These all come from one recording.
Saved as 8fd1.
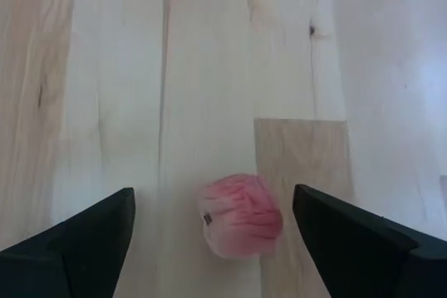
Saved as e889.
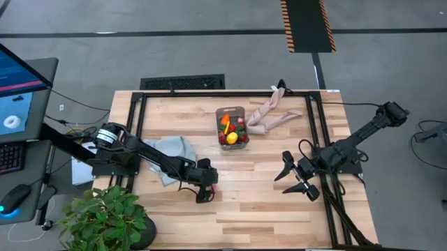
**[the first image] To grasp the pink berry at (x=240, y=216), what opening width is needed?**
1.1 inches

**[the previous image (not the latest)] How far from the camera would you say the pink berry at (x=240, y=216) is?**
3.7 inches

